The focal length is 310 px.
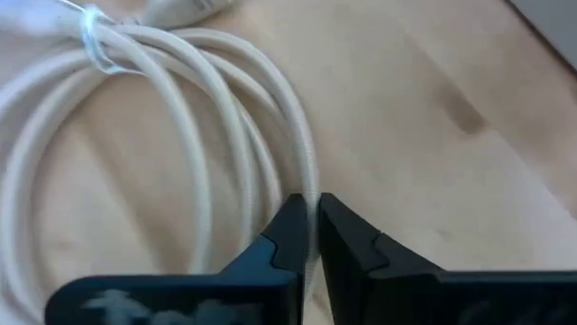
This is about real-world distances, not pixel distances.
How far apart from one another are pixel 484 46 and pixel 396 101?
3.8cm

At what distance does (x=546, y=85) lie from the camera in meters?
0.109

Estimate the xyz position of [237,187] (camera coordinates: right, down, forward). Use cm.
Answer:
(-2.1, 1.0, 12.6)

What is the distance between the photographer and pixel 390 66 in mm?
119

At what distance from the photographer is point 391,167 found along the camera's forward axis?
0.115 metres

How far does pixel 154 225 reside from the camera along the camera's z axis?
0.131 metres

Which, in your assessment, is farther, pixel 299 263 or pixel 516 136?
pixel 516 136

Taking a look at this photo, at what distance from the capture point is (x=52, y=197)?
139 mm

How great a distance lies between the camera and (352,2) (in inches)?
4.88

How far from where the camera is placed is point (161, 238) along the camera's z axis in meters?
0.130

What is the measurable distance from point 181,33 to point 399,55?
0.092 metres

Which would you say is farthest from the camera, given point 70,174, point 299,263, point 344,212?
point 70,174

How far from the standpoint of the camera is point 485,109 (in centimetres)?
11.1

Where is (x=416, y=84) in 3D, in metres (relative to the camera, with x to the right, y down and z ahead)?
(0.048, -0.029, 0.117)

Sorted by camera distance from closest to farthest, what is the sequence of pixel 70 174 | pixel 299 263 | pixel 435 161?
1. pixel 299 263
2. pixel 435 161
3. pixel 70 174

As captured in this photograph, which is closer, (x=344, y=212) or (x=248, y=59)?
(x=344, y=212)

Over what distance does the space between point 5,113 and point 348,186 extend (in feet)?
0.511

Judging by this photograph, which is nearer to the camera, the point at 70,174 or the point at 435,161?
the point at 435,161

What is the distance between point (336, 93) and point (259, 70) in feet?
0.107

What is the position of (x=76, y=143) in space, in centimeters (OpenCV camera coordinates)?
(-9.6, -0.8, 13.9)

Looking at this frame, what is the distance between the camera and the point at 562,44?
104 mm

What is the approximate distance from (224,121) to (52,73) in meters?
0.083

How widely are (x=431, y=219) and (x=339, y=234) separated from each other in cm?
4.9
